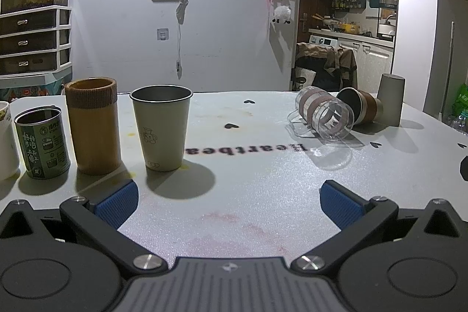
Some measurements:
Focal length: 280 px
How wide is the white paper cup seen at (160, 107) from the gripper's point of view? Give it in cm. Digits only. 6.3
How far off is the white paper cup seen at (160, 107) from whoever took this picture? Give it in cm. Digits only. 31.0
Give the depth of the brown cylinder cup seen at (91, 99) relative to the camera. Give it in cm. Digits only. 29.3
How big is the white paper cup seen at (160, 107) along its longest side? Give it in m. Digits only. 0.113
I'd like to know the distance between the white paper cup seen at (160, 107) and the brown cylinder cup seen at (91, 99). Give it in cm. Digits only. 8.4
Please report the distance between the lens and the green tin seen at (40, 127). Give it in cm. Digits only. 27.8
